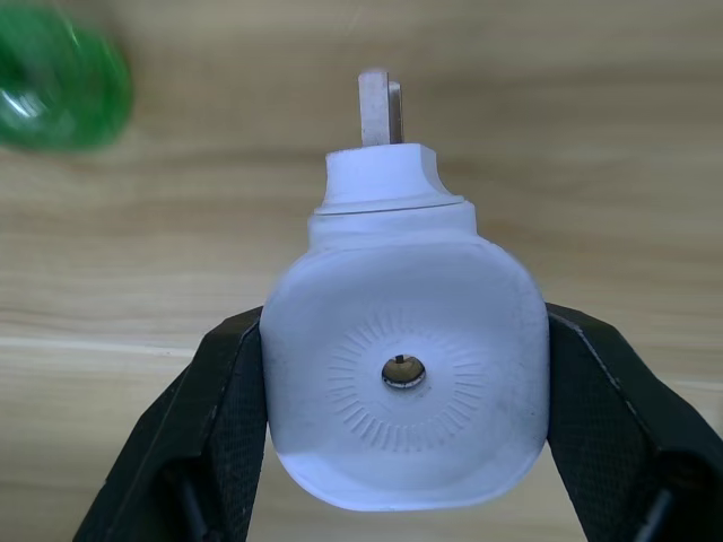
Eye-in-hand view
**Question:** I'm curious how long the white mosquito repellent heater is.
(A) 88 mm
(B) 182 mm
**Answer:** A

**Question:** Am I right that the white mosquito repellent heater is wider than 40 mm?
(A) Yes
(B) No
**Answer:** A

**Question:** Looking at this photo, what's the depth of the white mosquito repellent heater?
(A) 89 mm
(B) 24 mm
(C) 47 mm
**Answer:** A

